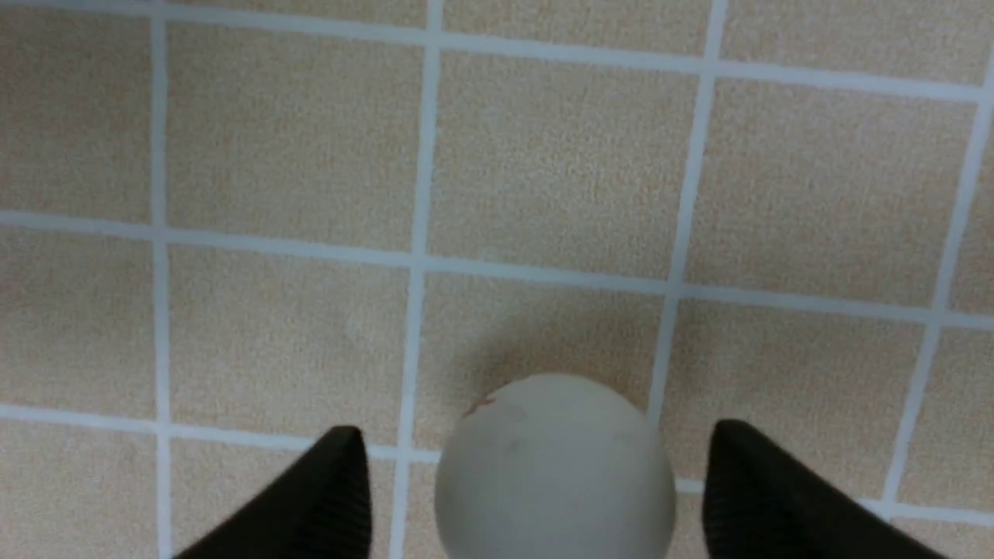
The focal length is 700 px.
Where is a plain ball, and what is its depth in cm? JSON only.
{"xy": [557, 490], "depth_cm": 10.6}
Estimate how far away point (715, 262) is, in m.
0.130
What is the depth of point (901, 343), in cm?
13.3
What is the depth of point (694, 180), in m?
0.127
